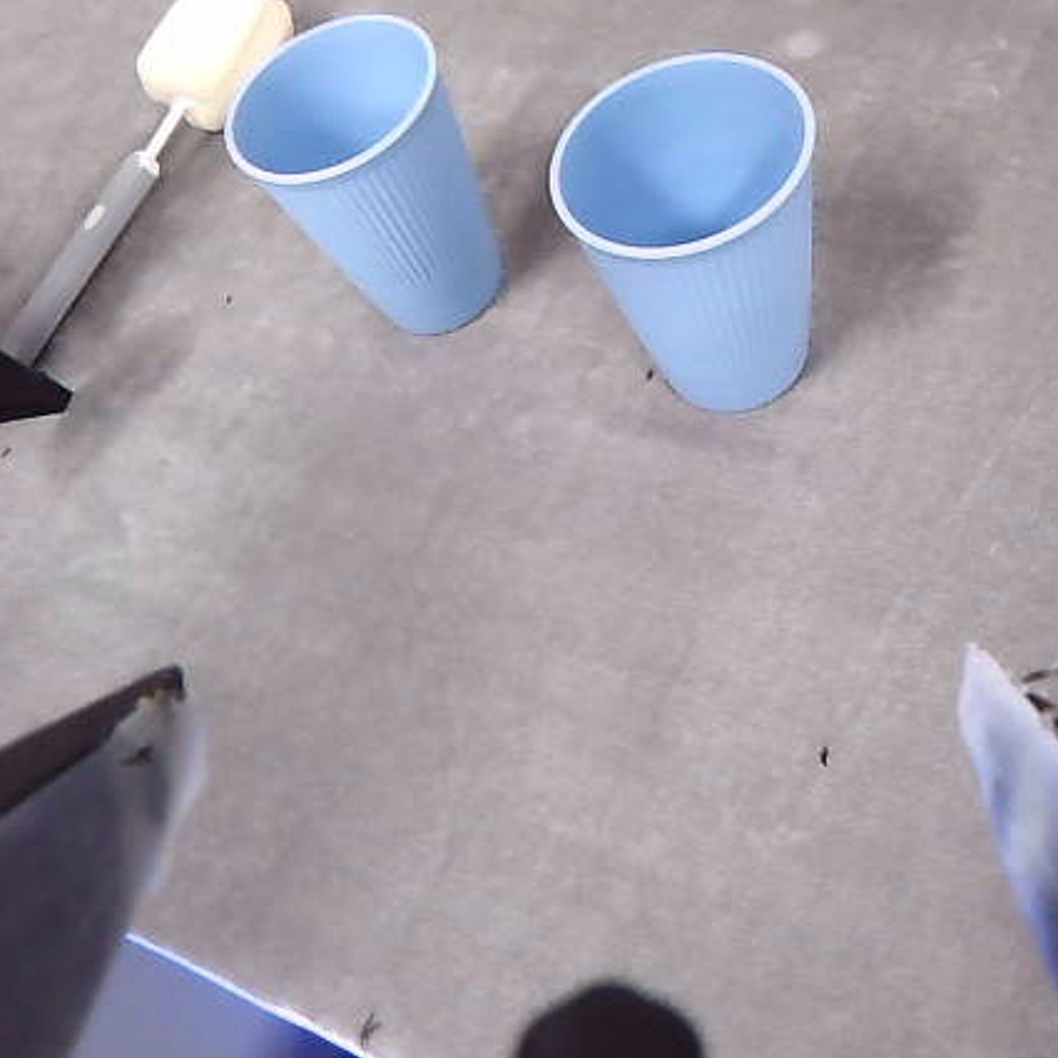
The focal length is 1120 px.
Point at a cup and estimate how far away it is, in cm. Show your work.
Pixel: (342, 128)
Endpoints: (281, 48), (502, 274)
Apparent size = √((502 − 281)² + (274 − 48)²) = 316 px
Real size ≈ 12.0 cm
Distance = focal length × real size ÷ apparent size = 1120 × 12.0 ÷ 316 = 42.5 cm
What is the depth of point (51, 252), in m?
0.581
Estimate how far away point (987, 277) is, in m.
0.418
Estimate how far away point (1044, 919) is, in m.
0.116
